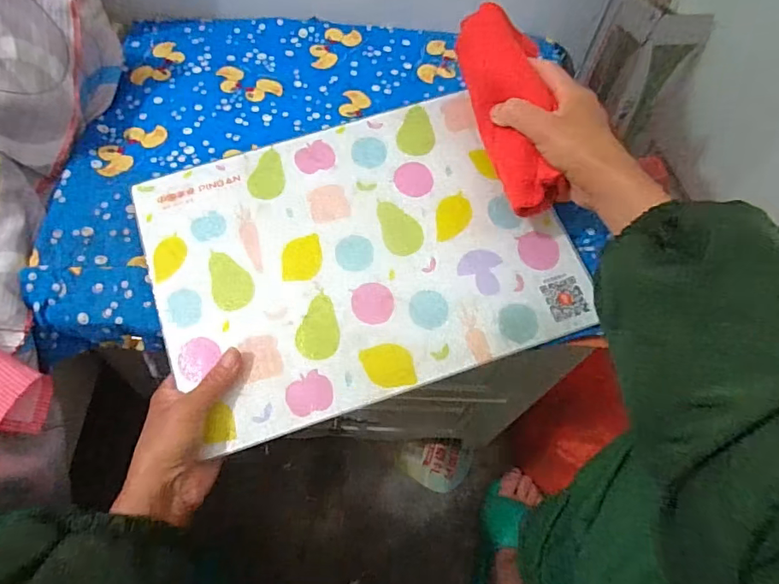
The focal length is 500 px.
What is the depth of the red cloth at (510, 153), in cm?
40.8
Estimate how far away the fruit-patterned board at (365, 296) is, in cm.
42.5
